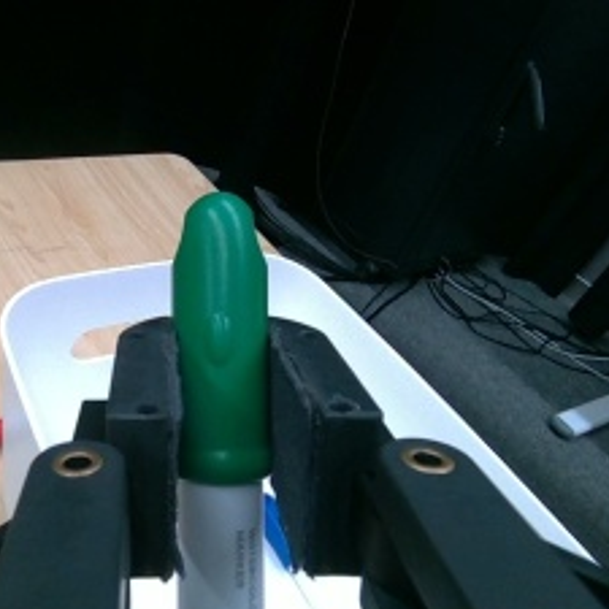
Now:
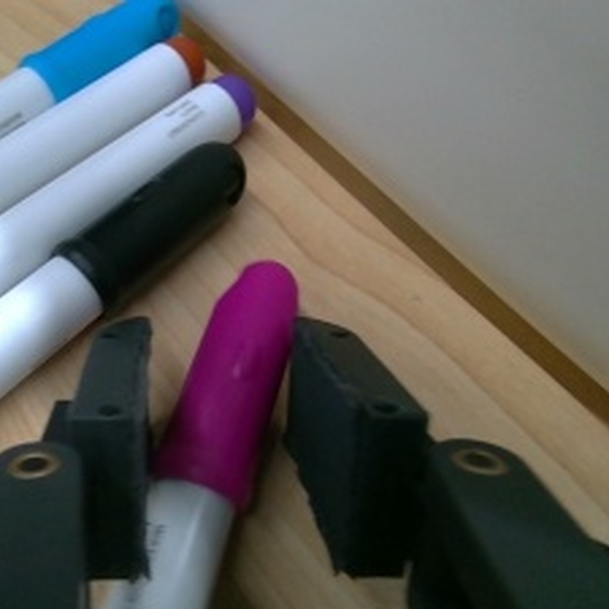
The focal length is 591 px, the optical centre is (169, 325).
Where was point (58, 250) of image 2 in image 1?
out of view
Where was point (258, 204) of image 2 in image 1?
out of view
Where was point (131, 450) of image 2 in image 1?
on the gripper
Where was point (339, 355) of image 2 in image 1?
on the gripper
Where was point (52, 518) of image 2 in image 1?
on the gripper
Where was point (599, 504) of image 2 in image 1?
out of view
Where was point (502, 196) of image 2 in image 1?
out of view
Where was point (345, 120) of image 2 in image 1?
out of view
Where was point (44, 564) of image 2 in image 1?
on the gripper
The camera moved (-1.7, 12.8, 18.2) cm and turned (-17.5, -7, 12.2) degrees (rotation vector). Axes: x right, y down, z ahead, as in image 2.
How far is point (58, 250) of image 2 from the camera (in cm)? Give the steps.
Same point in image 1: out of view, so can't triangulate
Depth ≈ 11.4 cm
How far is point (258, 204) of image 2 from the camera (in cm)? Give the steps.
Same point in image 1: out of view, so can't triangulate
Depth ≈ 13.9 cm
